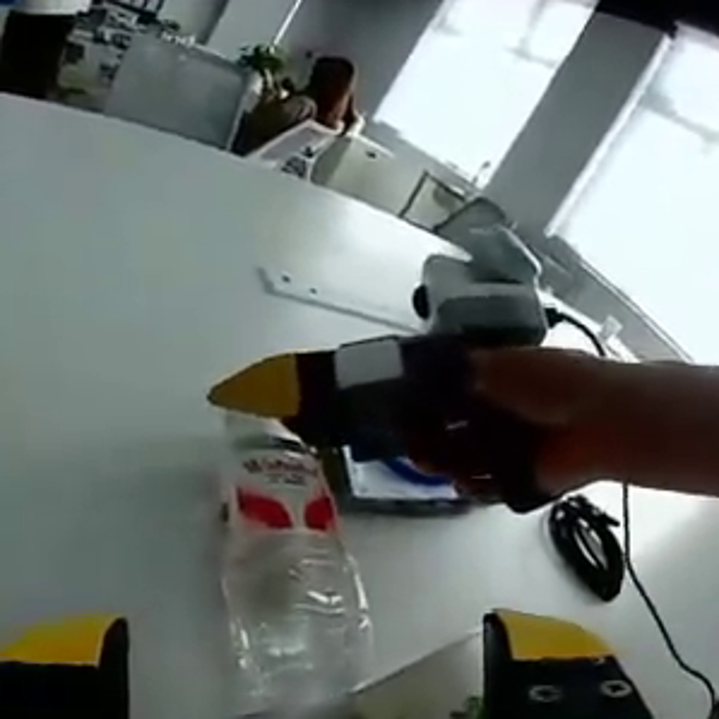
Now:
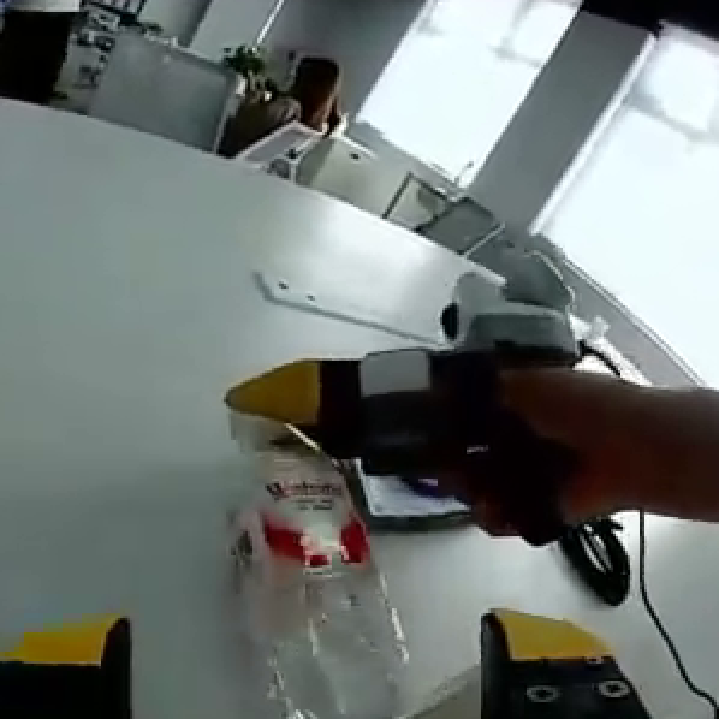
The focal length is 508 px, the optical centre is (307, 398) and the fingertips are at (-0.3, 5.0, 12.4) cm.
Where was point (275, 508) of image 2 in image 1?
[249, 481]
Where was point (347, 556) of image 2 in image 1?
[313, 525]
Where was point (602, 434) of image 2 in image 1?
[575, 410]
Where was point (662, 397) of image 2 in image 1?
[635, 371]
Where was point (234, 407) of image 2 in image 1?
[218, 404]
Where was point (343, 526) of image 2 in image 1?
[313, 499]
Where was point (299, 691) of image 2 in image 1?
[265, 657]
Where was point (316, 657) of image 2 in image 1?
[283, 622]
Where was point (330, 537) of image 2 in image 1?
[299, 508]
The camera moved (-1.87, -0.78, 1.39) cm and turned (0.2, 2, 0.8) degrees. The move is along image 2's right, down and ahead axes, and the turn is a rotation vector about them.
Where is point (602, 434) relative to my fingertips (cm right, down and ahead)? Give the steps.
In image 1: (575, 410)
Lens distortion: too large to triangulate
Depth by eye ≈ 20.2 cm
Right of the camera ≈ 13.4 cm
Down from the camera ≈ 1.6 cm
From the fingertips = (right, down, depth) - fingertips = (13.4, 1.6, 20.2) - (-0.3, 5.0, 12.4) = (13.7, -3.4, 7.8) cm
Would the fingertips close on that exact spot? no
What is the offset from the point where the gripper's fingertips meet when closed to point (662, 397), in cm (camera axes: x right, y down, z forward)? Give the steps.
In image 1: (635, 371)
Lens distortion: too large to triangulate
Depth by eye ≈ 19.5 cm
Right of the camera ≈ 16.6 cm
Down from the camera ≈ 0.0 cm
From the fingertips = (right, down, depth) - fingertips = (16.6, 0.0, 19.5) - (-0.3, 5.0, 12.4) = (16.9, -5.0, 7.1) cm
Would the fingertips close on that exact spot? no
